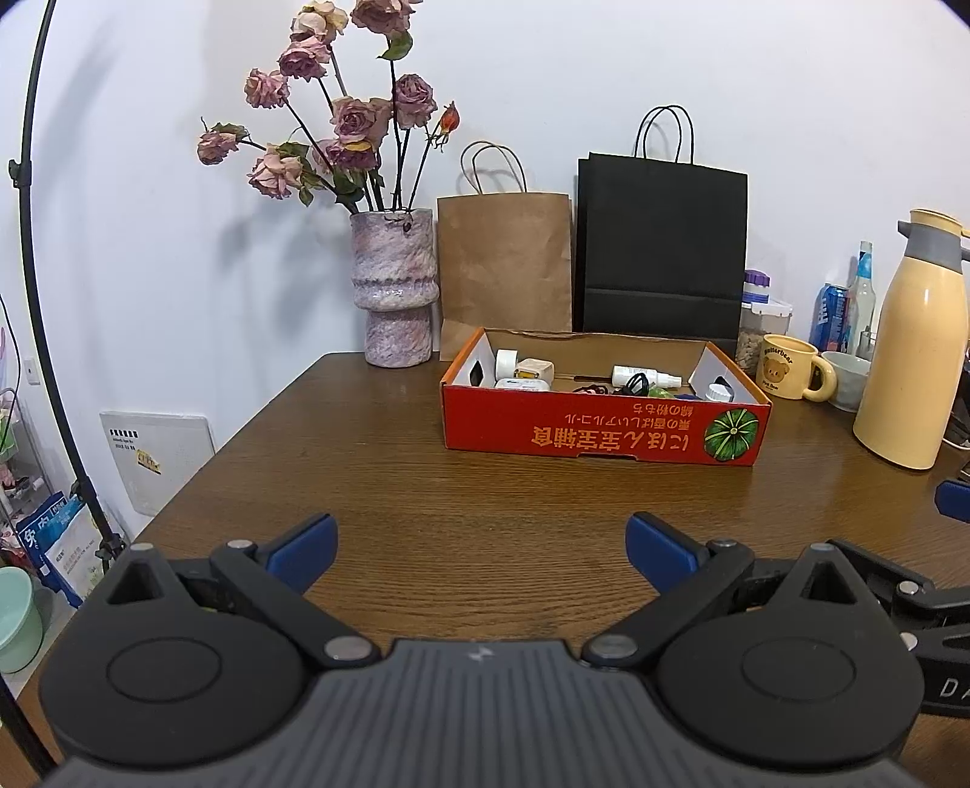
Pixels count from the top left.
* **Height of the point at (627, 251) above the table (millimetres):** 183
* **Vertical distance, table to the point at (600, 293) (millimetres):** 119
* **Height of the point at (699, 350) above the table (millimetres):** 57
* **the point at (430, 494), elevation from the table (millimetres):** 0
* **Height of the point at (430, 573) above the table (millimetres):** 0
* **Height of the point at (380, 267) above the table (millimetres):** 159
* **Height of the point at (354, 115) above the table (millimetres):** 366
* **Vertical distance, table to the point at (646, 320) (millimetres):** 83
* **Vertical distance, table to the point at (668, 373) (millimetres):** 19
